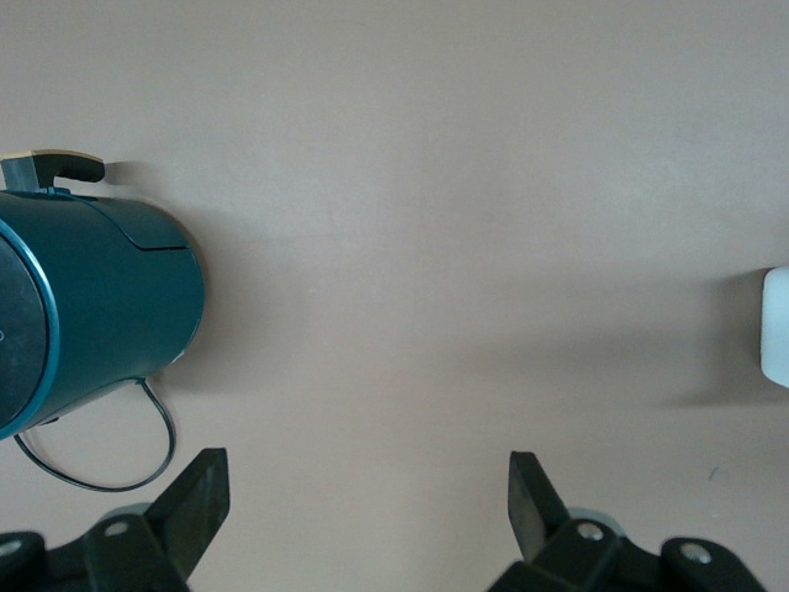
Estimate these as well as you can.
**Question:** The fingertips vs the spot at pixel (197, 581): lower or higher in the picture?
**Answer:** higher

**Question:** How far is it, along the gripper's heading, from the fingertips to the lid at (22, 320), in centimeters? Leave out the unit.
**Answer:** 20.6

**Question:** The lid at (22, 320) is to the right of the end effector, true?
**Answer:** no

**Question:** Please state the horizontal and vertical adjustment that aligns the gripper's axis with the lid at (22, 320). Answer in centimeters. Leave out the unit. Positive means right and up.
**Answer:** -28.1, 3.0

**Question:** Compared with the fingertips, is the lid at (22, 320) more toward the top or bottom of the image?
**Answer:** top

